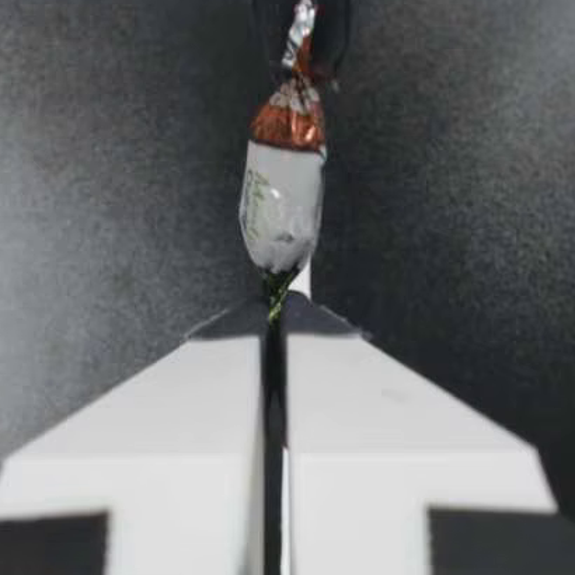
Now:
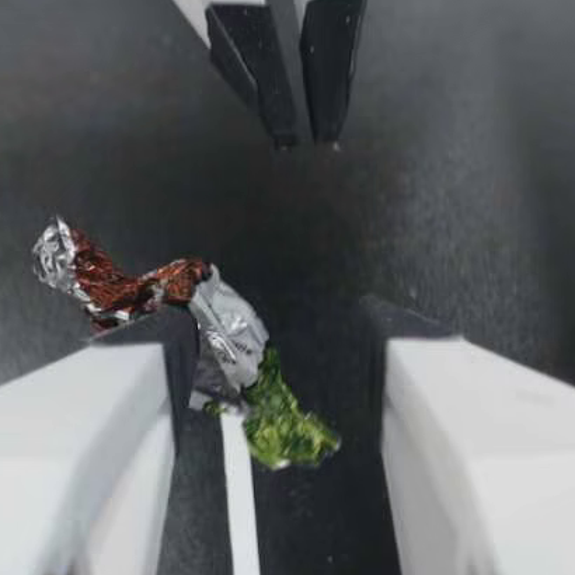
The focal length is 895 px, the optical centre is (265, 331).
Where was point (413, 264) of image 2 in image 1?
[499, 165]
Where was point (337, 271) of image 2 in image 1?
[420, 163]
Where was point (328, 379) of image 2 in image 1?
[399, 278]
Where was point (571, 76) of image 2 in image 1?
out of view
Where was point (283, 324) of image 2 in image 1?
[359, 215]
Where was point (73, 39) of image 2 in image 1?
out of view
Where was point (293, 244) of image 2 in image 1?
[378, 128]
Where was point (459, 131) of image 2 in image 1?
[568, 18]
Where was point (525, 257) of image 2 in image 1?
out of view
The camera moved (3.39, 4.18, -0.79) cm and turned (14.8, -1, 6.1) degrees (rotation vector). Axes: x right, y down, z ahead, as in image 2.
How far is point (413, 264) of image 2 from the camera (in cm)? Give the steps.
Same point in image 1: (499, 165)
Lens distortion: small
With the camera's turn undone = (499, 165) rotated by (-14.8, 1, -6.1) degrees = (505, 373)
Parallax in y = 373 - 264 = 109 px
Pixels from centre = 373 - 331 = 42 px
Depth = (focal length * move down - pixels from centre * move ahead) / parallax = (895 * 4.18 - 42 * (-0.79)) / 109 = (3741.1 - (-33.18)) / 109 = 3774.28 / 109 = 34.6 cm
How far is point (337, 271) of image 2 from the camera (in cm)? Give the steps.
Same point in image 1: (420, 163)
Lens distortion: small
With the camera's turn undone = (420, 163) rotated by (-14.8, 1, -6.1) degrees = (427, 380)
Parallax in y = 380 - 271 = 109 px
Pixels from centre = 380 - 331 = 49 px
Depth = (focal length * move down - pixels from centre * move ahead) / parallax = (895 * 4.18 - 49 * (-0.79)) / 109 = (3741.1 - (-38.71)) / 109 = 3779.81 / 109 = 34.7 cm
